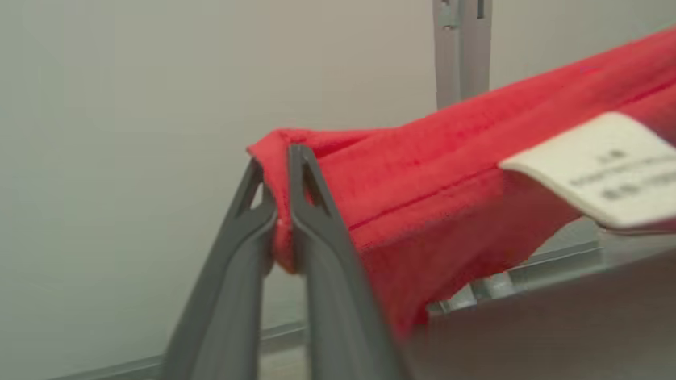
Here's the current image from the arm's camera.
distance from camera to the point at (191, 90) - 0.395 meters
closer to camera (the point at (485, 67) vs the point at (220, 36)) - The point at (220, 36)
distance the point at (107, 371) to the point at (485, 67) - 0.658 meters
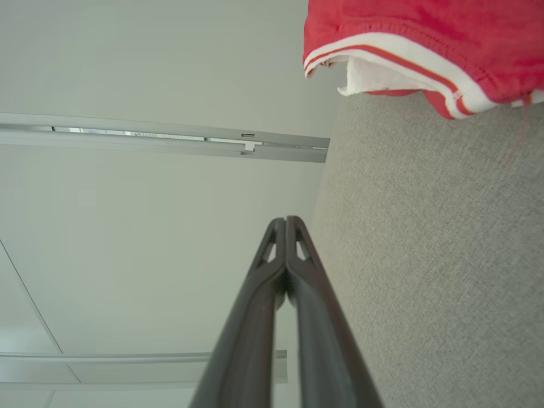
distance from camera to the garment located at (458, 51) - 0.124 meters
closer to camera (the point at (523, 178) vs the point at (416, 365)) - The point at (523, 178)
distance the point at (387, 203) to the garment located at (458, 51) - 0.137 meters
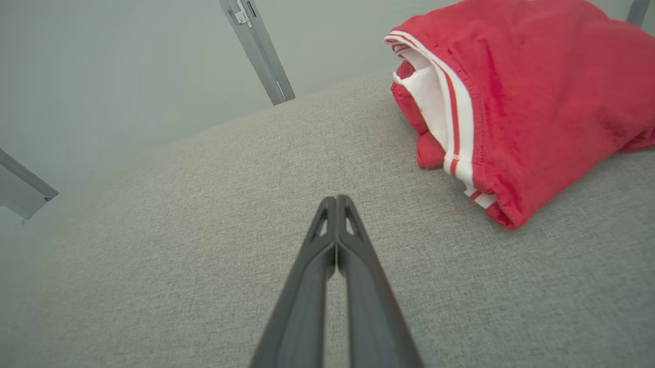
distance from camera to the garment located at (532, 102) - 0.153 meters
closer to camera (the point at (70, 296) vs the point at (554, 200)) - The point at (554, 200)
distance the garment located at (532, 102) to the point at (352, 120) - 0.172 meters
